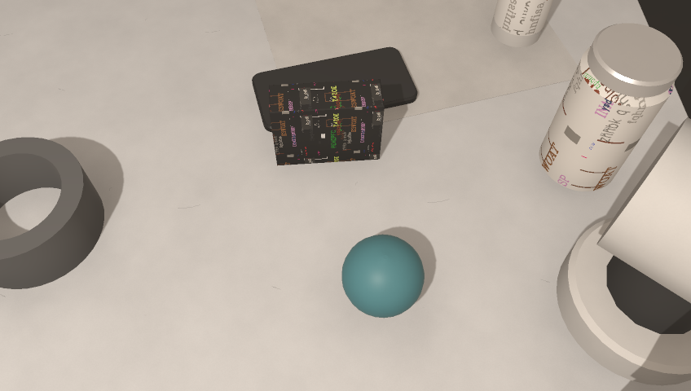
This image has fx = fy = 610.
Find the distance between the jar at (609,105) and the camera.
~41.9 cm
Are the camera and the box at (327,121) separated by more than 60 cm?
no
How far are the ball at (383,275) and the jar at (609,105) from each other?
~19.6 cm
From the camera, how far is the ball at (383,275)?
~40.5 cm
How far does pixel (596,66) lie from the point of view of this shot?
~41.3 cm
